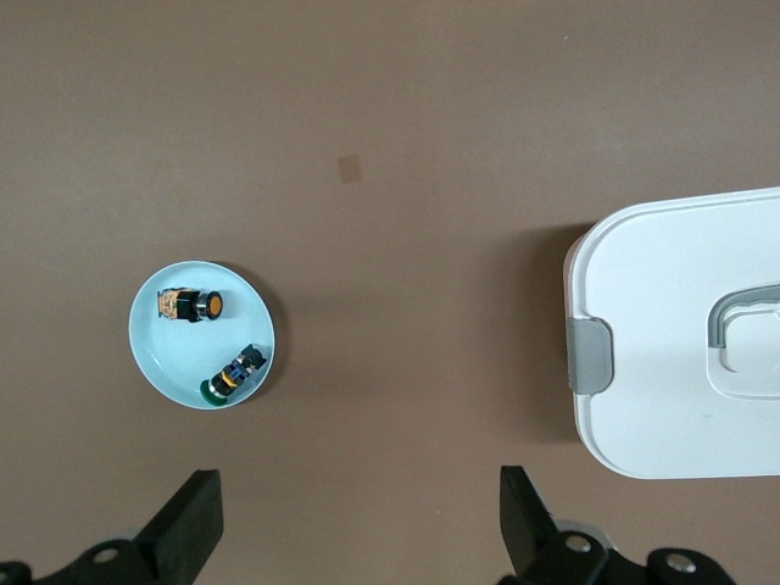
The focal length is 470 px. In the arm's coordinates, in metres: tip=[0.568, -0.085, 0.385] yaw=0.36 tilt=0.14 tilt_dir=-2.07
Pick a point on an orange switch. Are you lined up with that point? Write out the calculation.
Orange switch: at (193, 305)
Where the gripper would land: (422, 289)
Error right in the picture ≈ -0.264 m
Error up in the picture ≈ -0.013 m
Picture right, in the arm's axes = (cos(yaw), sin(yaw)) = (cos(0.36), sin(0.36)) = (0.936, 0.352)
Picture up, in the arm's axes = (-sin(yaw), cos(yaw)) = (-0.352, 0.936)
Move = error right · picture right + error up · picture up = -0.264 · (0.936, 0.352) + (-0.013) · (-0.352, 0.936) = (-0.243, -0.105) m
Target = tip + move = (0.568, -0.085) + (-0.243, -0.105) = (0.325, -0.190) m
Length of the move = √((-0.243)² + (-0.105)²) = 0.265 m
Lined up (within 0.02 m)? 0.265 ≥ 0.02, so no
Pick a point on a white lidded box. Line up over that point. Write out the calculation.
White lidded box: at (683, 329)
Where the gripper would land: (422, 289)
Error right in the picture ≈ 0.220 m
Error up in the picture ≈ -0.008 m
Picture right, in the arm's axes = (cos(yaw), sin(yaw)) = (cos(0.36), sin(0.36)) = (0.936, 0.352)
Picture up, in the arm's axes = (-sin(yaw), cos(yaw)) = (-0.352, 0.936)
Move = error right · picture right + error up · picture up = 0.220 · (0.936, 0.352) + (-0.008) · (-0.352, 0.936) = (0.209, 0.070) m
Target = tip + move = (0.568, -0.085) + (0.209, 0.070) = (0.777, -0.015) m
Length of the move = √(0.209² + 0.070²) = 0.220 m
Lined up to begin with (within 0.02 m)? 0.220 ≥ 0.02, so no
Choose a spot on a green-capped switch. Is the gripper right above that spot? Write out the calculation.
Green-capped switch: at (234, 375)
Where the gripper would land: (422, 289)
Error right in the picture ≈ -0.218 m
Error up in the picture ≈ -0.095 m
Picture right, in the arm's axes = (cos(yaw), sin(yaw)) = (cos(0.36), sin(0.36)) = (0.936, 0.352)
Picture up, in the arm's axes = (-sin(yaw), cos(yaw)) = (-0.352, 0.936)
Move = error right · picture right + error up · picture up = -0.218 · (0.936, 0.352) + (-0.095) · (-0.352, 0.936) = (-0.171, -0.166) m
Target = tip + move = (0.568, -0.085) + (-0.171, -0.166) = (0.397, -0.251) m
Length of the move = √((-0.171)² + (-0.166)²) = 0.238 m
Lined up (within 0.02 m)? 0.238 ≥ 0.02, so no
